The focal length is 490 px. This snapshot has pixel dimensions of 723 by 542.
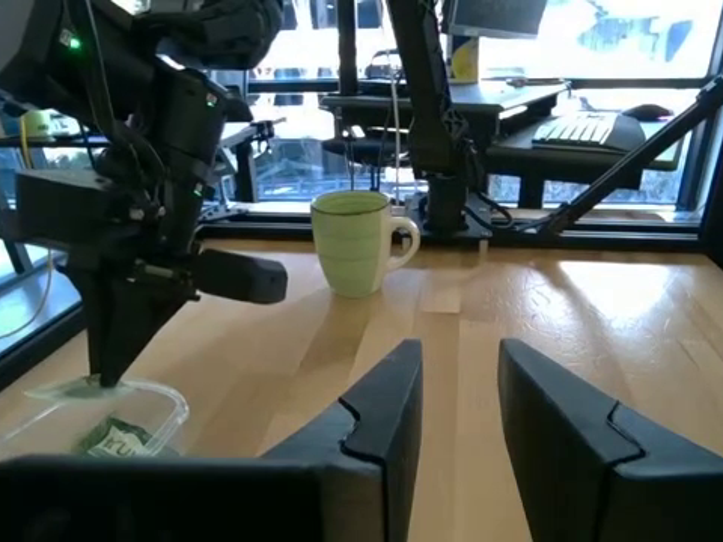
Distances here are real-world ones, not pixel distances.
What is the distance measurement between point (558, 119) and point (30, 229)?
3.784 ft

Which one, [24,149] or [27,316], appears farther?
[27,316]

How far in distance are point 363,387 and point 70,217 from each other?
25.4cm

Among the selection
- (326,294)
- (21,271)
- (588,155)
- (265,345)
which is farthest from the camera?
(21,271)

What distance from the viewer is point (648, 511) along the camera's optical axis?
0.05m

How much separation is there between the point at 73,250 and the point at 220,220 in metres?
0.50

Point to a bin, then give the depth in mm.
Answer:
[125,429], 343 mm

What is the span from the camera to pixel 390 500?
2.53 inches

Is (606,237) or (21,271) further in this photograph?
(21,271)

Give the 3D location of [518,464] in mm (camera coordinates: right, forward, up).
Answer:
(29, 86, -35)

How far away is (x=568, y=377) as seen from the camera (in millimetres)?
81

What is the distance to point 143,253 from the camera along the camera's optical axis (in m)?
0.30

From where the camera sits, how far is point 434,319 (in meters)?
0.51

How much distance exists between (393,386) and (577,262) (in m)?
0.62

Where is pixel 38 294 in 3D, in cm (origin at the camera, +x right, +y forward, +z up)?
(-153.4, 243.7, -11.3)

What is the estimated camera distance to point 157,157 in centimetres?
30.2

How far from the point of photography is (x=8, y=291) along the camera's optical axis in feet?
8.08

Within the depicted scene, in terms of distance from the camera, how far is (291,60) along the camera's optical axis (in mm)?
3017
